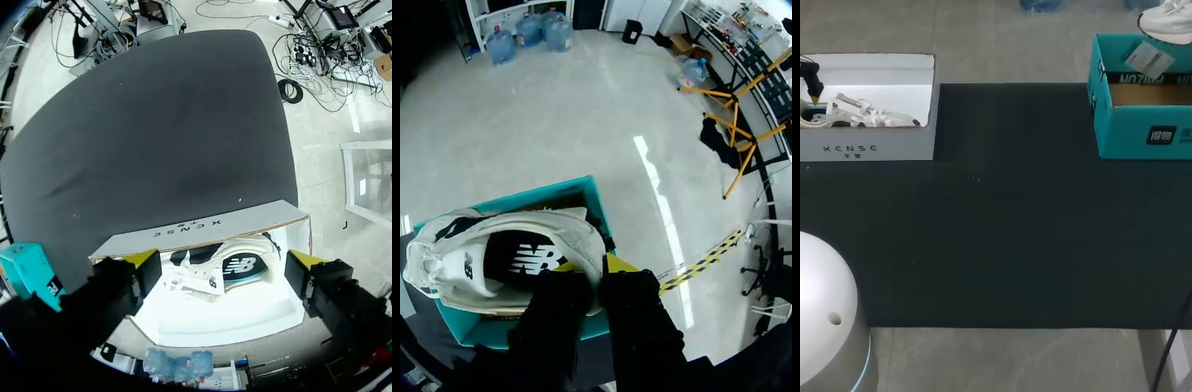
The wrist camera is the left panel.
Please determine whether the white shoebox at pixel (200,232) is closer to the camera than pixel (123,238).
yes
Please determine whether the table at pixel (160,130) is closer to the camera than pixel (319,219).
yes
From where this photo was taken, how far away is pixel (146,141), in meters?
Its depth is about 0.307 m.
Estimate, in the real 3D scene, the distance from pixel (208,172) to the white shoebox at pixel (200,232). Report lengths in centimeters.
Around 10.9 cm, point to point.
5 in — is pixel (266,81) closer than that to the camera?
no
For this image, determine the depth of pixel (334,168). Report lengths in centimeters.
Looks like 97.7 cm.
